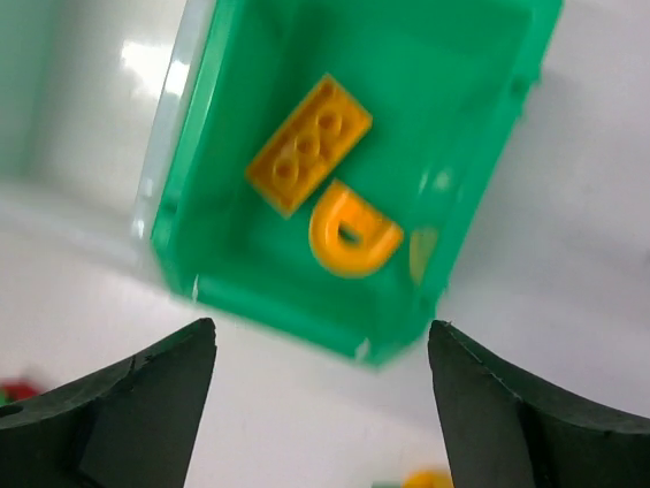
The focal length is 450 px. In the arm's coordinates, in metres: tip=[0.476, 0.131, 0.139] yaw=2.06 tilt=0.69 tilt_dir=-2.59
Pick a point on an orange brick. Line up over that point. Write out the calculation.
Orange brick: at (308, 143)
Where the gripper would land: (338, 270)
Gap right in the image ~ -0.014 m
Gap up in the image ~ 0.069 m
Image right, in the arm's axes = (cos(yaw), sin(yaw)) = (cos(2.06), sin(2.06)) = (-0.470, 0.883)
Image up, in the arm's axes = (-sin(yaw), cos(yaw)) = (-0.883, -0.470)
Move = gap right * image right + gap up * image up = -0.014 * (-0.470, 0.883) + 0.069 * (-0.883, -0.470) = (-0.054, -0.045) m
Target = tip + move = (0.476, 0.131) + (-0.054, -0.045) = (0.422, 0.086) m
Length of the move = sqrt((-0.054)**2 + (-0.045)**2) = 0.070 m
Lined up to begin with (within 0.02 m)? 0.070 >= 0.02, so no
